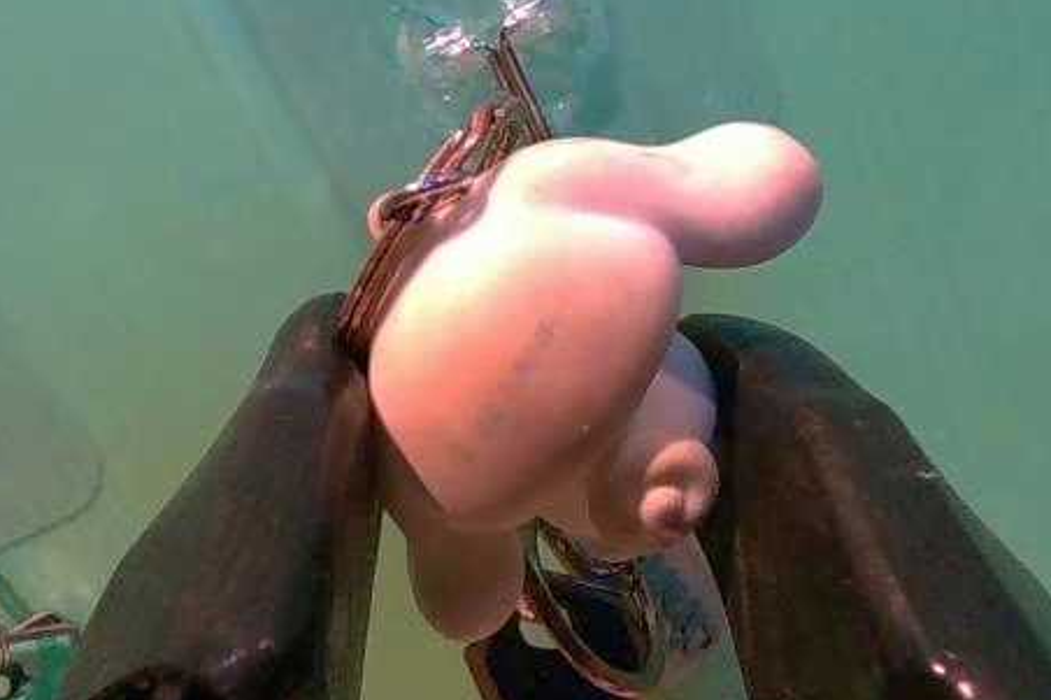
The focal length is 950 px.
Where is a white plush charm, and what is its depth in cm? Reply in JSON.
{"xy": [540, 391], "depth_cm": 7.4}
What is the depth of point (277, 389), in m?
0.077
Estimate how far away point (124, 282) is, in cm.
12.7
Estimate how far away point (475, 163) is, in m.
0.088
